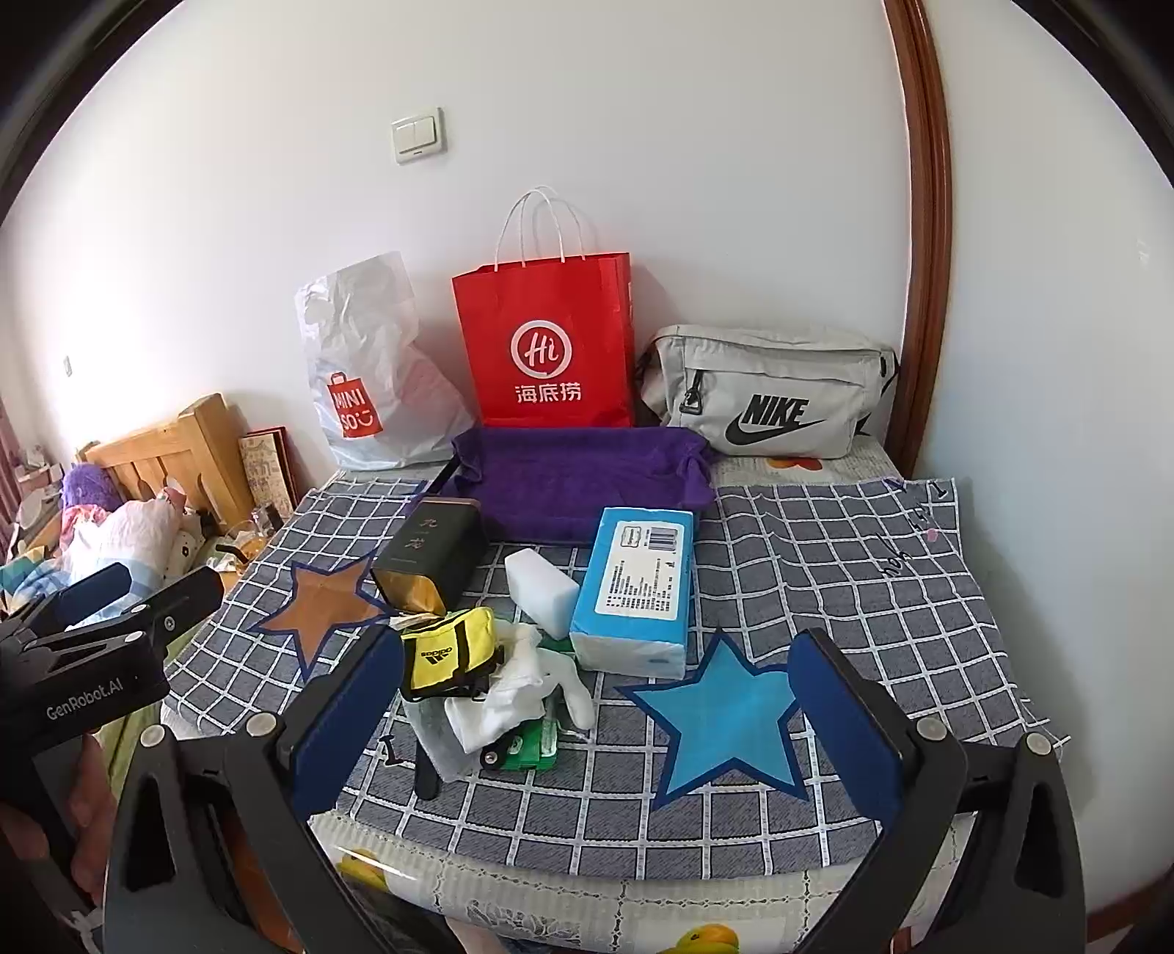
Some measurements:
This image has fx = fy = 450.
- To slide the grey Nike pouch toward the centre of the photo, which side of it should you push on, right or left?
= right
- Which half of the photo, right or left, would you crop off to get rid of the orange star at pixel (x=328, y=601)?
= left
- To push the blue tissue pack away from the orange star, which side of the blue tissue pack does my hand go on, left or right, from the camera's view?
= left
- If a sorter got both items wrong, which would it have put in the 'large' bin: the grey Nike pouch or the blue tissue pack?
= the blue tissue pack
- If this photo were mirrored left to right, would the grey Nike pouch end up on the left half?
= yes
- In the sentence 'the grey Nike pouch is ___ than the blue tissue pack', which word makes the sentence false, smaller or bigger?
= smaller
